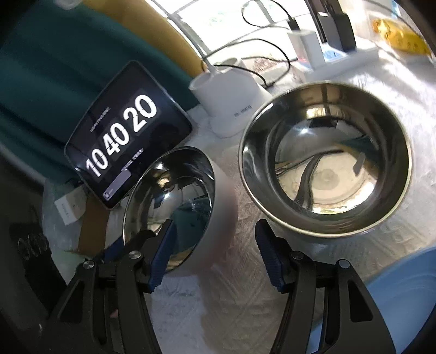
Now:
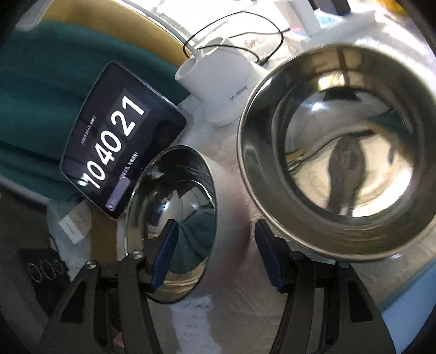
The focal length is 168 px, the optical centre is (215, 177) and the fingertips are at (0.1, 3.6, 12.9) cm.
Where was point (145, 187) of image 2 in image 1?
[149, 179]
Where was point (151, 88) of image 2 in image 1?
[166, 93]
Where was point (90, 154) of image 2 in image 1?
[97, 142]
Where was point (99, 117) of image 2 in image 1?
[112, 110]
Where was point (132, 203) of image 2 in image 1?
[134, 193]
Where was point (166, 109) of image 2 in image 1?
[176, 113]
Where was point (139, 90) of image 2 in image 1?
[155, 93]
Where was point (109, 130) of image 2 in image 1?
[120, 124]
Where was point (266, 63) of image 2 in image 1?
[271, 87]
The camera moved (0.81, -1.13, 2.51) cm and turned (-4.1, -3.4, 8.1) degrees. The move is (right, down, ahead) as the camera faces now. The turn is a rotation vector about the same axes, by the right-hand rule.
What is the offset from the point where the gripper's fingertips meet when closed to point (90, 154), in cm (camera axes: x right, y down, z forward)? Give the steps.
In image 1: (97, 142)
Lens distortion: too large to triangulate
Depth by eye ≈ 23.8 cm
Right of the camera ≈ -22.5 cm
Down from the camera ≈ -4.2 cm
From the fingertips = (right, down, depth) − fingertips = (-22.5, -4.2, 23.8) − (0.1, 3.6, 12.9) = (-22.6, -7.8, 10.9) cm
Between the fingers? no
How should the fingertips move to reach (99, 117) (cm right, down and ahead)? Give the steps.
In image 1: (112, 110)
Lens distortion: too large to triangulate
Depth by eye ≈ 21.5 cm
Right of the camera ≈ -19.2 cm
Down from the camera ≈ -10.0 cm
From the fingertips = (right, down, depth) − fingertips = (-19.2, -10.0, 21.5) − (0.1, 3.6, 12.9) = (-19.3, -13.6, 8.6) cm
Between the fingers? no
